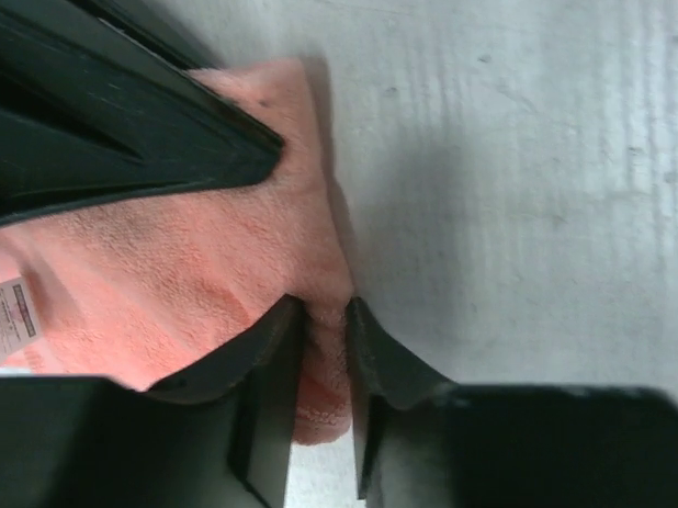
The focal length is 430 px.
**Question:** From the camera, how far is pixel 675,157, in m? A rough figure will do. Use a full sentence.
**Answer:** The distance from the camera to pixel 675,157 is 0.11 m.

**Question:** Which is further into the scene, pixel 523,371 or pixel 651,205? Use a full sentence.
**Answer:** As for pixel 523,371 and pixel 651,205, the farther away is pixel 523,371.

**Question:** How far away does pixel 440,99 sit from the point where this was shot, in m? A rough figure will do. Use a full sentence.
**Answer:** From the look of it, pixel 440,99 is 0.12 m from the camera.

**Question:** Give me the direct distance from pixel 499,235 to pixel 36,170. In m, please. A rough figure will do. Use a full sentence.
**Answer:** A string stretched from pixel 499,235 to pixel 36,170 would measure 0.13 m.

